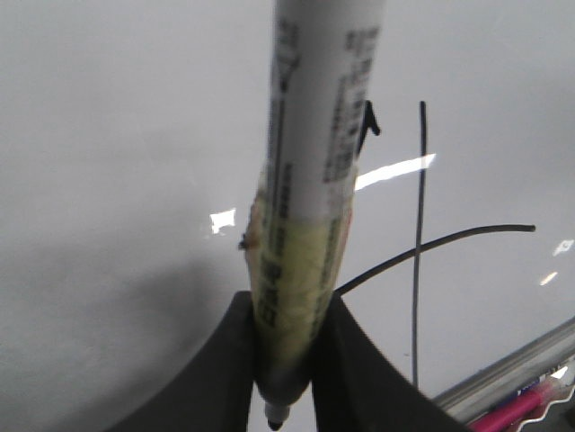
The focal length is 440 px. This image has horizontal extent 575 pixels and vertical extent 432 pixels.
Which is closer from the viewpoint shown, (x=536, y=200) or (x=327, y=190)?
(x=327, y=190)

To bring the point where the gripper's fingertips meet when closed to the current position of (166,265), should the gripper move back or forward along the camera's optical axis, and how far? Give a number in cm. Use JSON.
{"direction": "forward", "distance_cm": 3.9}

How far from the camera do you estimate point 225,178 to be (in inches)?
6.48

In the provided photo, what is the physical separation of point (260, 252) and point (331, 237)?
1.6 cm

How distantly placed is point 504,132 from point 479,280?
8.0 centimetres

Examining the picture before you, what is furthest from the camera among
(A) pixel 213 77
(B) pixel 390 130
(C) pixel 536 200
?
(C) pixel 536 200

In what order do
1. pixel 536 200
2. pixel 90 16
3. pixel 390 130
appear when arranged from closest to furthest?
pixel 90 16, pixel 390 130, pixel 536 200

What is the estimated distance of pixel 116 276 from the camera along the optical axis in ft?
0.48

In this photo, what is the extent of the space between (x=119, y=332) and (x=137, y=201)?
44 millimetres

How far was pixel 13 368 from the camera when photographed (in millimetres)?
135

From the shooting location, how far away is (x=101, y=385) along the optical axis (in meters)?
0.15

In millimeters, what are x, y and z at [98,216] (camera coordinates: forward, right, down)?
(144, -61, 6)

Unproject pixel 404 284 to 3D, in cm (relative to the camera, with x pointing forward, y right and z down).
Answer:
(21.0, 5.5, 4.1)

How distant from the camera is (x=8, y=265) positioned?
5.21 inches

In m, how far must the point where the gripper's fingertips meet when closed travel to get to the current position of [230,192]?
0.06

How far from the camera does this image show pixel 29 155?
0.438 feet

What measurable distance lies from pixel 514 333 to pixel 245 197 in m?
0.18

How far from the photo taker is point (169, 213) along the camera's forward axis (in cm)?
15.5

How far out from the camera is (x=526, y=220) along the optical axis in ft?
0.83

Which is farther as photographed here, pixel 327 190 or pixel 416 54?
pixel 416 54

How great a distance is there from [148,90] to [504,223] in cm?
19.6

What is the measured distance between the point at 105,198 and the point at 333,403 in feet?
0.33

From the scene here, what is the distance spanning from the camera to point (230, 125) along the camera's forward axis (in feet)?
0.54

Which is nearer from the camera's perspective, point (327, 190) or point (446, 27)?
point (327, 190)

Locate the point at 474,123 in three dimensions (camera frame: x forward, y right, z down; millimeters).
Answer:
(228, 96, -38)

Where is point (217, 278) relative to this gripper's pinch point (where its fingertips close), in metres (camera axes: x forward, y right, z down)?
(0.049, -0.026, -0.003)

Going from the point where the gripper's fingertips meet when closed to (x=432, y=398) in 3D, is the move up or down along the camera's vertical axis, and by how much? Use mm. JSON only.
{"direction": "down", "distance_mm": 65}
